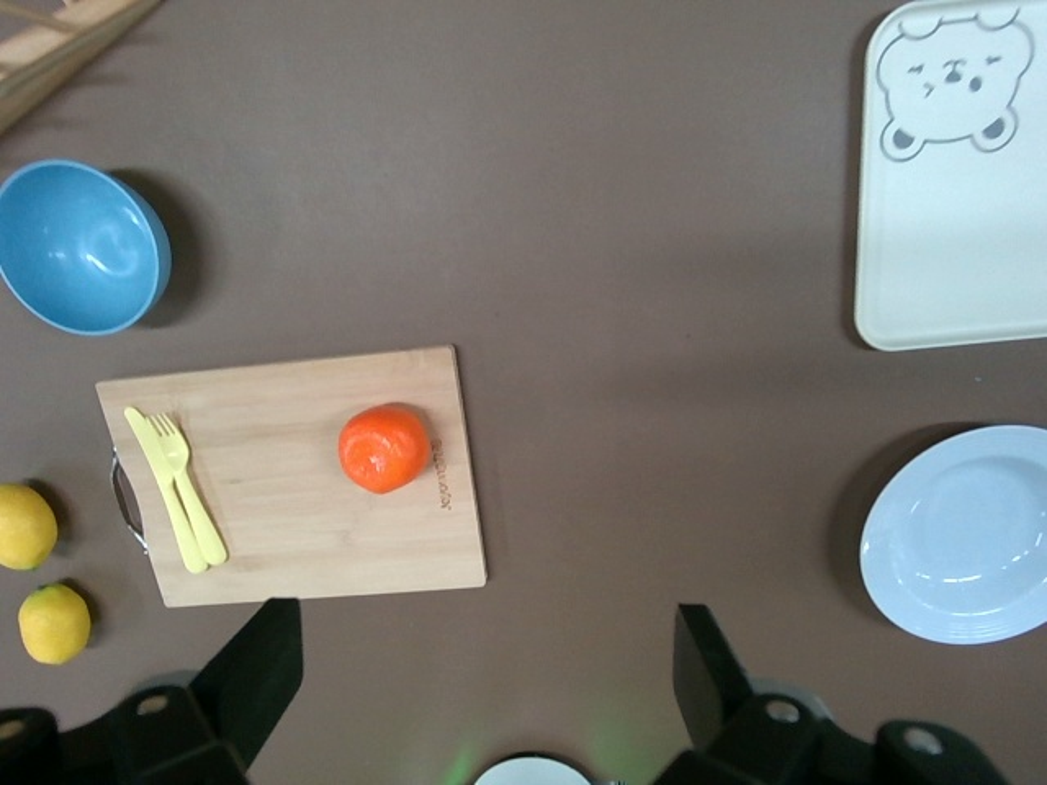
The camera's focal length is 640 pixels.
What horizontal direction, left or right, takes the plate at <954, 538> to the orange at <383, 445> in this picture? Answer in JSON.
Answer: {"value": "left"}
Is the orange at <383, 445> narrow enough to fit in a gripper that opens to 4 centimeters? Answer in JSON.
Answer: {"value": false}
